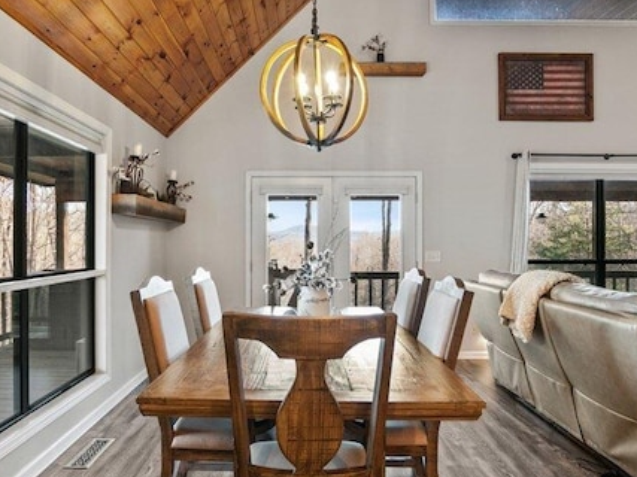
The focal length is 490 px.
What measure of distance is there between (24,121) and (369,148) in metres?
3.38

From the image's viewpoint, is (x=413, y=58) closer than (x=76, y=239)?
No

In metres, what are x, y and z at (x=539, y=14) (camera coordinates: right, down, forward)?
(2.33, -2.38, 5.34)

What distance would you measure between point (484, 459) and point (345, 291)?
261cm

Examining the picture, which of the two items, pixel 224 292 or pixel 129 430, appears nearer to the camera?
pixel 129 430

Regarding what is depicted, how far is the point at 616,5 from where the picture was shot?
540 centimetres

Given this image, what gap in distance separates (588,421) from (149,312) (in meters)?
2.27

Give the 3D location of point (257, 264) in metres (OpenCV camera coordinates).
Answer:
(-0.65, 0.28, 5.16)

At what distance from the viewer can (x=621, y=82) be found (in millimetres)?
5331

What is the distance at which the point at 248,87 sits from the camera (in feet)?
16.8

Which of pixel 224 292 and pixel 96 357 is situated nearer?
pixel 96 357

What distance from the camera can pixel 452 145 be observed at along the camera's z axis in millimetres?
5227

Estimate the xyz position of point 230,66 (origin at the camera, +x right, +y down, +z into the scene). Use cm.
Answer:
(-89, -173, 490)

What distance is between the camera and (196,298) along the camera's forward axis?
8.82 ft

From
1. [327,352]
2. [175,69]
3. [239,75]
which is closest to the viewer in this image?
[327,352]

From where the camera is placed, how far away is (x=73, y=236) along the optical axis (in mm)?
3216

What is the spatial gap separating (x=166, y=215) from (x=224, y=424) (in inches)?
108

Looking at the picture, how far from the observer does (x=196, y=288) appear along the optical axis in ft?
8.88

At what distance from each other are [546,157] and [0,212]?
495 centimetres

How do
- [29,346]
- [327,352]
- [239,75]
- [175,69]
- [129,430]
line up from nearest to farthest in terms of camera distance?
1. [327,352]
2. [29,346]
3. [129,430]
4. [175,69]
5. [239,75]

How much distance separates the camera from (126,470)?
2548mm

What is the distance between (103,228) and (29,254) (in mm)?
800

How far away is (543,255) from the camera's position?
5.30 meters
